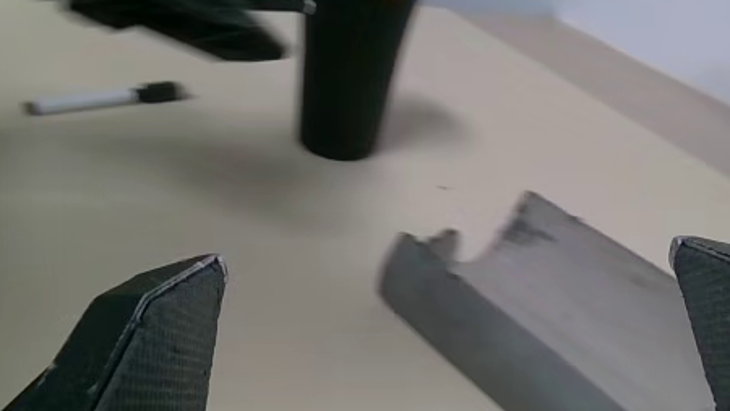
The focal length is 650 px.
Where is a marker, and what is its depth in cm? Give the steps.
Position in the image: (164, 90)
Endpoints: (26, 109), (184, 89)
Apparent span = √((184 − 26)² + (109 − 89)²) = 159 px
Real span ≈ 10.6 cm
Depth = focal length × real span / apparent span = 650 × 10.6 / 159 = 43.3 cm
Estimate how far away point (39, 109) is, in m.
0.408
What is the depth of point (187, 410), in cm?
8.3
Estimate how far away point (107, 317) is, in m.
0.071
